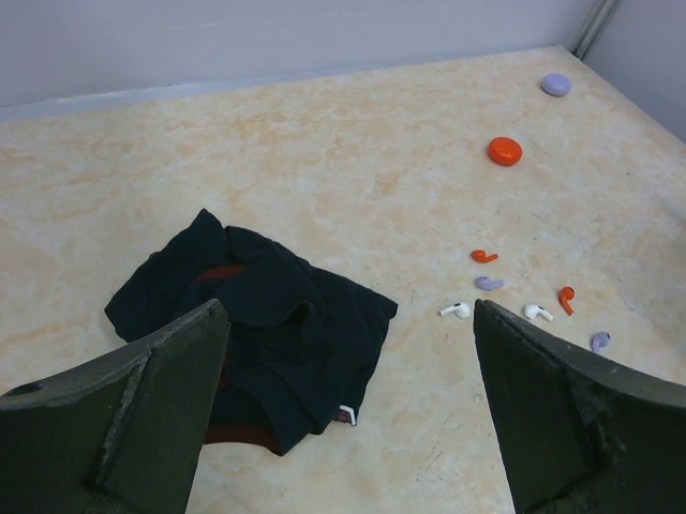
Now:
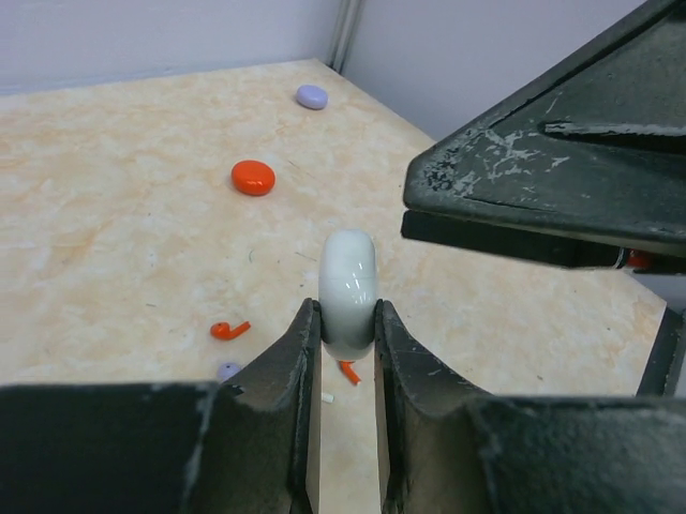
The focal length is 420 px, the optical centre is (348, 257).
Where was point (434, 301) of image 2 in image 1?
[644, 274]
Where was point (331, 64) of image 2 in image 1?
[575, 51]
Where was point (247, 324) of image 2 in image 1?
[495, 255]
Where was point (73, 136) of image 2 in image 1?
[381, 106]
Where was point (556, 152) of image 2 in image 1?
out of view
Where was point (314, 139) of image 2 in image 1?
[554, 124]
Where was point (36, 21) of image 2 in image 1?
[372, 24]
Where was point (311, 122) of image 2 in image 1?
[552, 108]
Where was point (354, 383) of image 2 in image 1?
[568, 314]
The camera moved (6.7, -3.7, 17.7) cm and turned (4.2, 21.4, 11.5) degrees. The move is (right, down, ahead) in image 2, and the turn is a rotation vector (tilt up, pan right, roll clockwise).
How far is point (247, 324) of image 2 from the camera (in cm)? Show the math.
Same point in image 1: (495, 255)
Lens distortion: small
With the camera's turn undone = (495, 255) rotated by (-4.2, -21.4, -11.5) degrees = (333, 273)
Parallax in x = 333 - 247 = 86 px
Pixels from centre = 333 - 348 = -15 px
Depth = (focal length * move right - pixels from centre * move ahead) / parallax = (420 * 6.7 - (-15) * 17.7) / 86 = (2814 - (-265.5)) / 86 = 3079.5 / 86 = 35.8 cm
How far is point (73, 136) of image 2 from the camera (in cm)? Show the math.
Same point in image 1: (381, 106)
Lens distortion: small
With the camera's turn undone = (381, 106) rotated by (-4.2, -21.4, -11.5) degrees = (193, 145)
Parallax in x = 193 - 73 = 120 px
Pixels from centre = 193 - 348 = -155 px
Depth = (focal length * move right - pixels from centre * move ahead) / parallax = (420 * 6.7 - (-155) * 17.7) / 120 = (2814 - (-2743.5)) / 120 = 5557.5 / 120 = 46.3 cm
